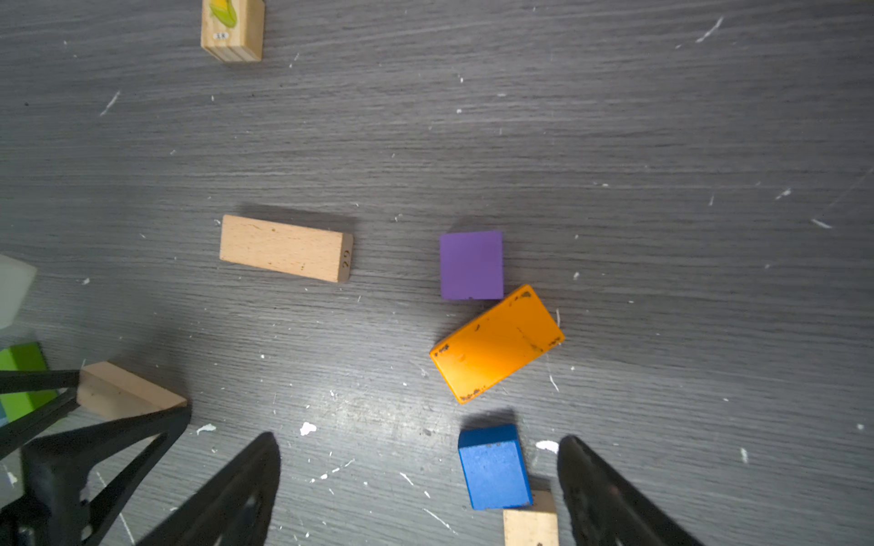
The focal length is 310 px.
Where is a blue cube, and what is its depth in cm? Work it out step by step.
Pixel: (490, 452)
Edge pixels: (465, 475), (523, 461)
Span in the image = sqrt((523 - 465)^2 + (475 - 461)^2) = 60 px
True span: about 2.9 cm
Distance = focal length * true span / span in the image = 310 * 2.9 / 60 = 15.0 cm
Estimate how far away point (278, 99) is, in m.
0.180
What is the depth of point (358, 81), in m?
0.169
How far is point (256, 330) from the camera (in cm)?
18.9
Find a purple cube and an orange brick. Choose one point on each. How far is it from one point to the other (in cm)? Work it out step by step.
Purple cube: at (471, 253), depth: about 14.5 cm
Orange brick: at (514, 332), depth: about 14.3 cm
Offset in the image plane: about 4.0 cm
Depth offset = 14.5 - 14.3 = 0.2 cm
Distance = sqrt(offset in the image plane^2 + depth offset^2) = sqrt(4.0^2 + 0.2^2) = 4.0 cm
